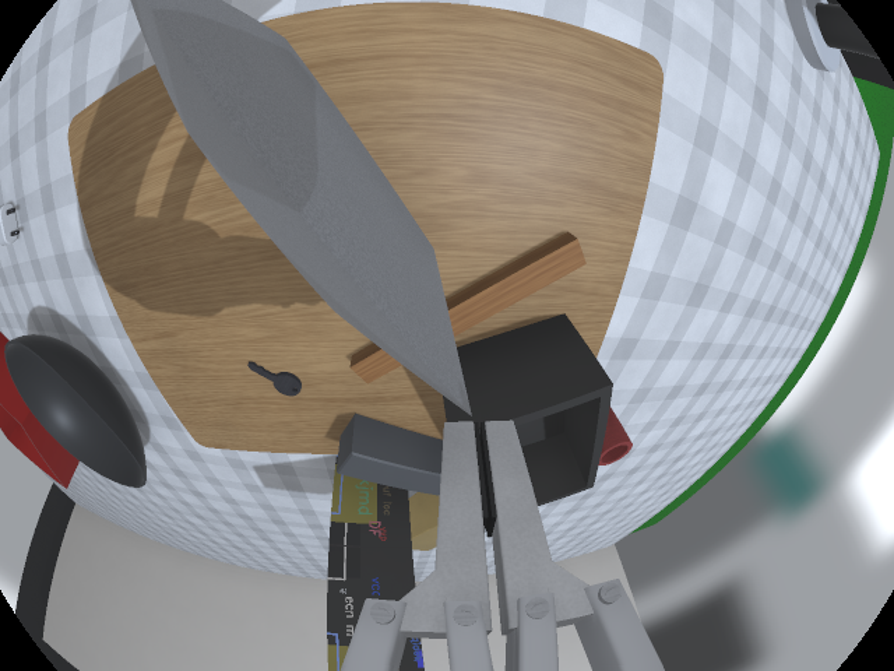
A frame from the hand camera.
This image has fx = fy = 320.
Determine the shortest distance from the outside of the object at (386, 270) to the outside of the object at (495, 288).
0.029 meters

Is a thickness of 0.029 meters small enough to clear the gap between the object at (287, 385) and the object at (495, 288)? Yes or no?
Yes

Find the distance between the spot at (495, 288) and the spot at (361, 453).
0.133 meters

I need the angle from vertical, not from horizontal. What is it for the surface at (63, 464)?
0°

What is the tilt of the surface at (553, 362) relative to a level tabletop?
90°

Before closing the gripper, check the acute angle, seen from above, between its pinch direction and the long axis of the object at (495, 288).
31°

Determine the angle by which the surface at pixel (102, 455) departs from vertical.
34°

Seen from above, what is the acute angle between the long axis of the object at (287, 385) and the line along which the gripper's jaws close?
26°

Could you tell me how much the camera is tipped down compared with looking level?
53°

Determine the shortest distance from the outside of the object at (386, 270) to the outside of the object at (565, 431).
0.058 meters

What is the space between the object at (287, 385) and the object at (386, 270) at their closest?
0.058 meters

